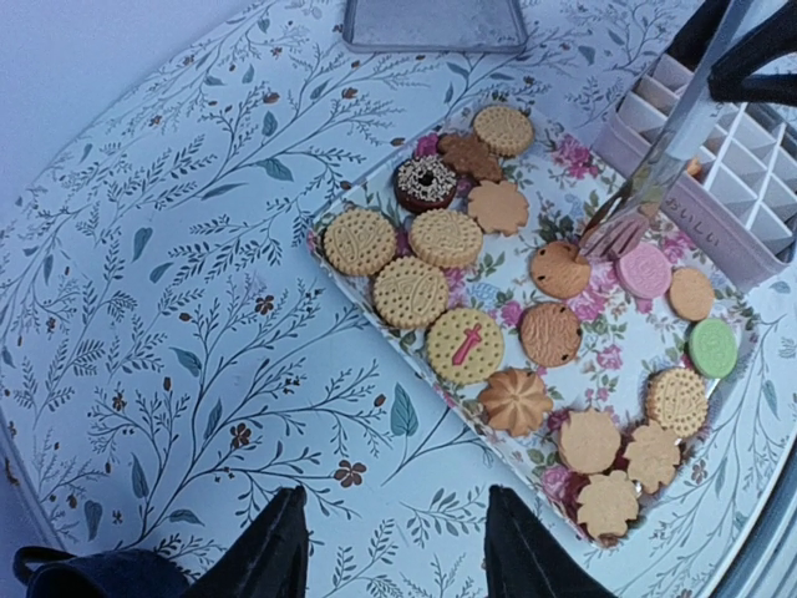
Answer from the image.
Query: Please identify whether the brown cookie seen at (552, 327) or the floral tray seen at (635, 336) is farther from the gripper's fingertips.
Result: floral tray
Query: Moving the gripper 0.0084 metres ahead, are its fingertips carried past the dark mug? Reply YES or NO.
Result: NO
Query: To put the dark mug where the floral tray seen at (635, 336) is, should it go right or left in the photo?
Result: right
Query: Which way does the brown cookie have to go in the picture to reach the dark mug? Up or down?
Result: down
